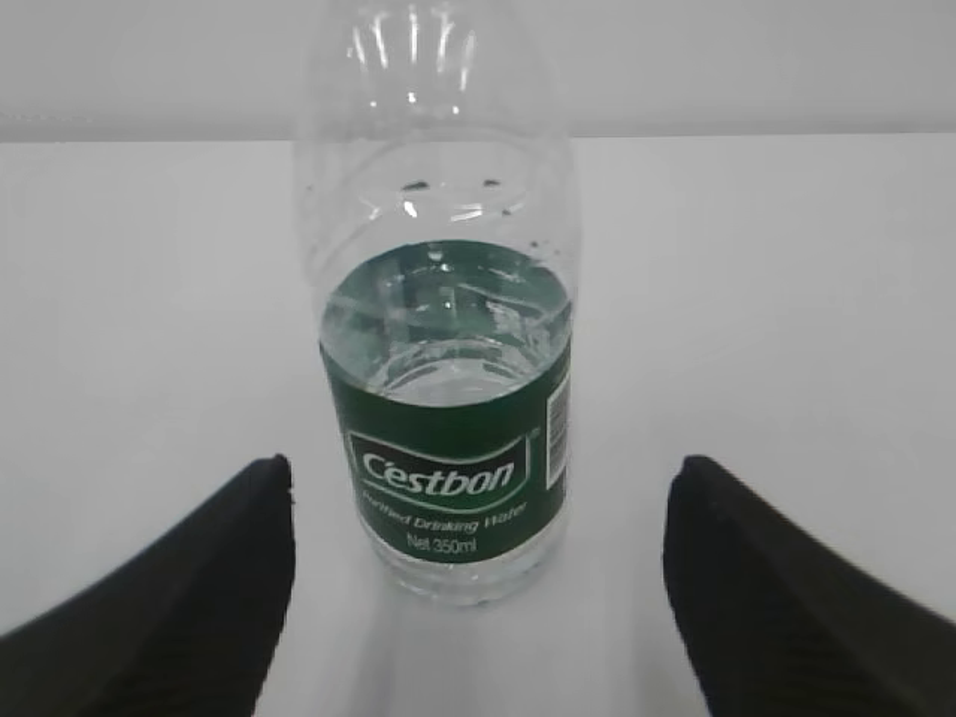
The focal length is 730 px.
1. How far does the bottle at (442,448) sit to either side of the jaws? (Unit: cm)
0.6 centimeters to the left
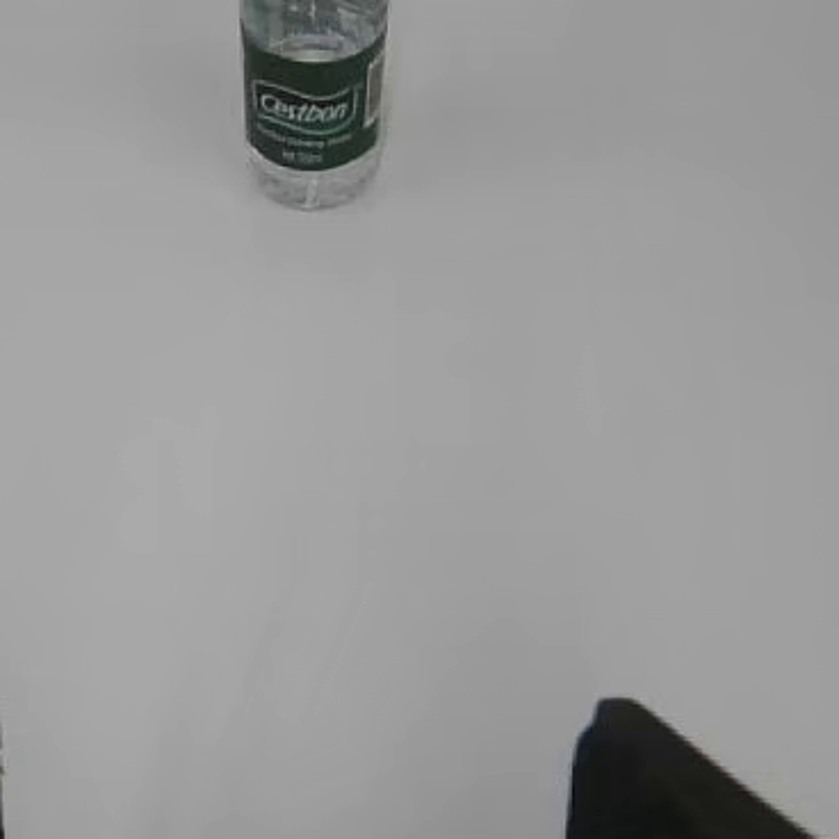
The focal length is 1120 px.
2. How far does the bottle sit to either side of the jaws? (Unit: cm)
2.0 centimeters to the right
